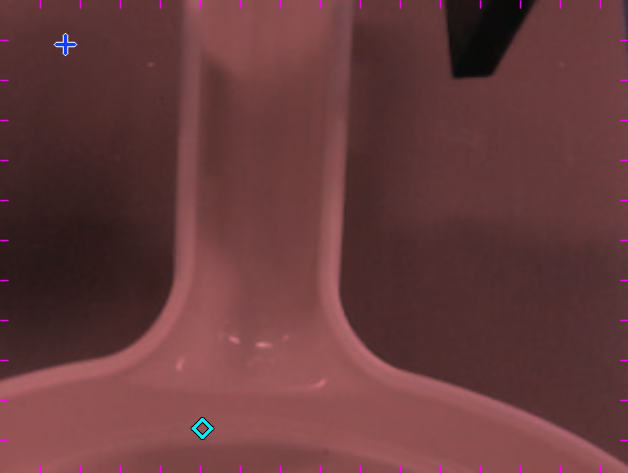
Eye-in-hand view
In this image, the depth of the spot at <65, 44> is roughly 9.1 inches.
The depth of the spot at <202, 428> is 7.9 inches.
